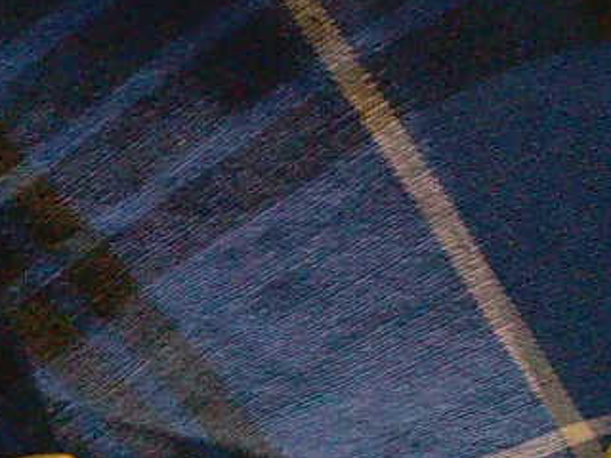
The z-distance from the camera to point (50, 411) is 9.6 cm.
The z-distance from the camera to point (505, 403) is 9.2 cm.
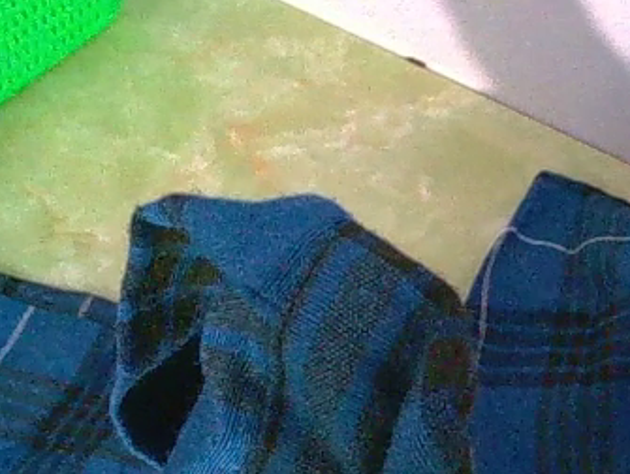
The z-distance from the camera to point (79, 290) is 40.7 cm.
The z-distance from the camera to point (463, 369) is 8.5 cm.
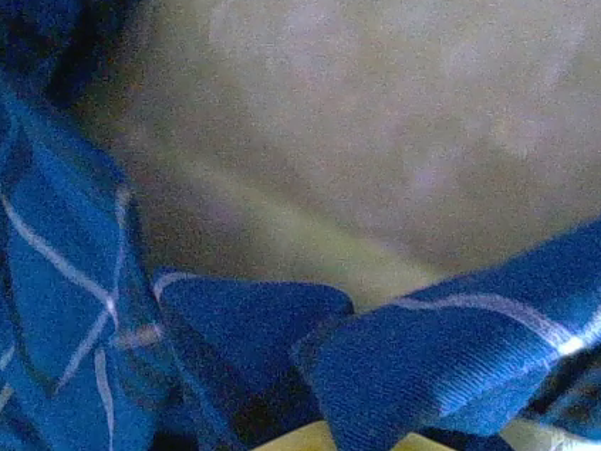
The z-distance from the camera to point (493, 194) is 17.3 cm.
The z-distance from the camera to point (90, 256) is 16.7 cm.
